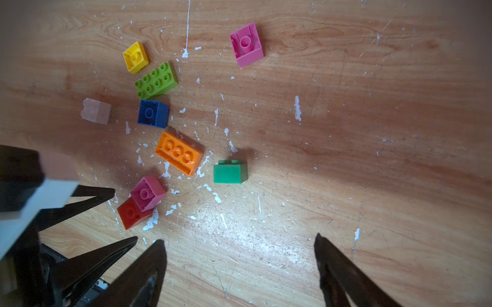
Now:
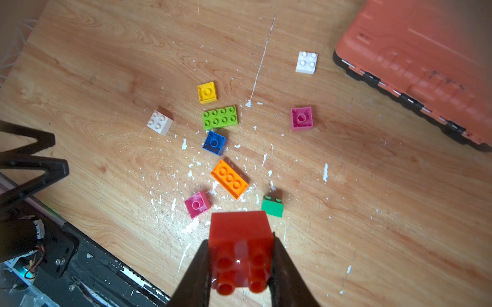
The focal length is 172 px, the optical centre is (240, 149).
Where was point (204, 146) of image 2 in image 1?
[140, 121]
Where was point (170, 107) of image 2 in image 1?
[106, 91]
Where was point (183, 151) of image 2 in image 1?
[127, 136]
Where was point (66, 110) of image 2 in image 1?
[18, 129]
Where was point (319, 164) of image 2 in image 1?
[287, 100]
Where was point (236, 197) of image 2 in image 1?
[189, 173]
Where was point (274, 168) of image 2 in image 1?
[230, 123]
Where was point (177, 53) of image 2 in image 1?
[101, 26]
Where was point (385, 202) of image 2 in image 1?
[396, 124]
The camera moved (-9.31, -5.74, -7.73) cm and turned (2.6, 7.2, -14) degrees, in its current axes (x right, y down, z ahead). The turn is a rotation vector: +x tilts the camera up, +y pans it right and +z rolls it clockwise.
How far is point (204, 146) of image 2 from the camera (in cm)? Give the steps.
In image 1: (140, 121)
Lens distortion: small
Corrected for the turn = (140, 121) rotated by (-2.6, -7.2, 14) degrees = (120, 99)
Disparity in x = 120 - 204 = -84 px
Pixels from centre = 120 - 240 = -120 px
Depth = (focal length · move right - pixels from centre · move ahead) / disparity = (172 · (-9.31) - (-120) · (-7.73)) / (-84) = (-1601.32 - 927.6) / (-84) = -2528.92 / (-84) = 30.1 cm
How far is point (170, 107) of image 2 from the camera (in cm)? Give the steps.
In image 1: (106, 91)
Lens distortion: small
Corrected for the turn = (106, 91) rotated by (-2.6, -7.2, 14) degrees = (90, 58)
Disparity in x = 90 - 170 = -80 px
Pixels from centre = 90 - 240 = -150 px
Depth = (focal length · move right - pixels from centre · move ahead) / disparity = (172 · (-9.31) - (-150) · (-7.73)) / (-80) = (-1601.32 - 1159.5) / (-80) = -2760.82 / (-80) = 34.5 cm
